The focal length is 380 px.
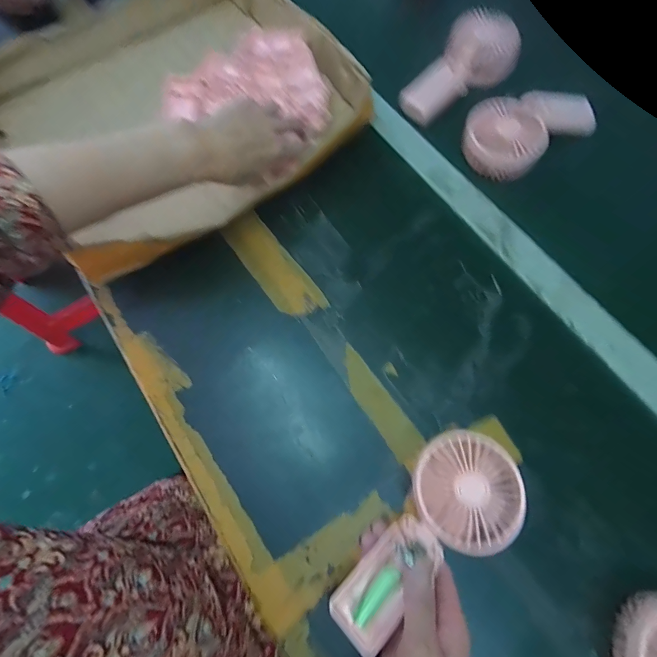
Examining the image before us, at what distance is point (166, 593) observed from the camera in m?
0.23

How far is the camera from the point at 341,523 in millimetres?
339

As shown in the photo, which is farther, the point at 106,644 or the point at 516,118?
the point at 516,118

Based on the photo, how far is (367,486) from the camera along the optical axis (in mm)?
352

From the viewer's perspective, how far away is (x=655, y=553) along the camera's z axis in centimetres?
31.8

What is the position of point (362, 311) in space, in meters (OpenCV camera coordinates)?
(0.037, -0.018, 0.408)

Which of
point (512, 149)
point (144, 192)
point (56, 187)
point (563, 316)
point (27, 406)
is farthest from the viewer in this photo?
point (27, 406)

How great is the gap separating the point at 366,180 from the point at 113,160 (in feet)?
0.89

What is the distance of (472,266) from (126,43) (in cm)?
59.6

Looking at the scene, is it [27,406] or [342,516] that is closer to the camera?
[342,516]

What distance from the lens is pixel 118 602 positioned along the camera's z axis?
205mm

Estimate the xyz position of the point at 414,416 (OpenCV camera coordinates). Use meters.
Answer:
(0.083, 0.085, 0.366)

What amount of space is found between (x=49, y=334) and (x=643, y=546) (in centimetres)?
134.6

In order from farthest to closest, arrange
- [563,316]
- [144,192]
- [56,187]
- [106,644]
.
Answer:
1. [563,316]
2. [144,192]
3. [56,187]
4. [106,644]

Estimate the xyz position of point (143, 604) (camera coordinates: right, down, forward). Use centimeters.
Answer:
(-10.6, 15.8, 21.6)

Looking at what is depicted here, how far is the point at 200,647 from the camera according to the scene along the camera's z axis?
0.23m

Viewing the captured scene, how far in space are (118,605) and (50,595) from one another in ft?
0.11

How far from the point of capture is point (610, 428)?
0.35 metres

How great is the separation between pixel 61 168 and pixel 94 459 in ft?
3.56

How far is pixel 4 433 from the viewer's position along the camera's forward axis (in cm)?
111.7

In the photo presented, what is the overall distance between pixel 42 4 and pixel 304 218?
563mm

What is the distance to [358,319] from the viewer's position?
15.91 inches
